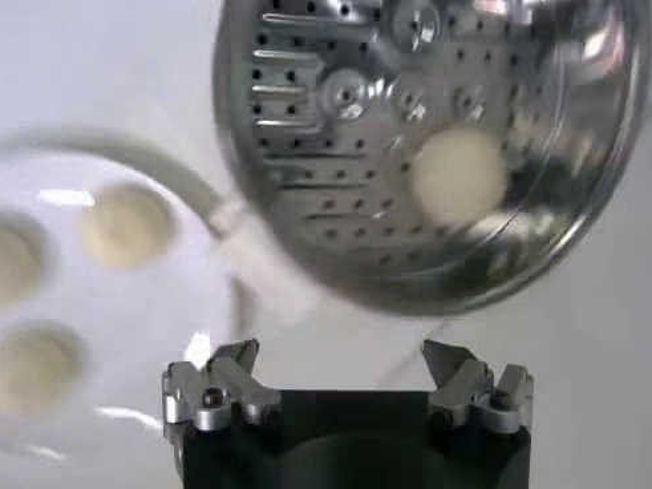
Q1. does the camera sit more than 800 mm from pixel (195, 156)
Return a boolean.
A1. False

Q2. pixel (359, 97) vs pixel (152, 294), which is further away
A2. Pixel (152, 294).

Q3. What's the distance to pixel (178, 122) from the camera position (mm)?
A3. About 422 mm.

Q4. Pixel (28, 125) or pixel (316, 427): which one is nearer the camera?
A4. Pixel (316, 427).

Q5. Tell me the distance from the camera to pixel (81, 193). Use mm.
A5. About 404 mm.

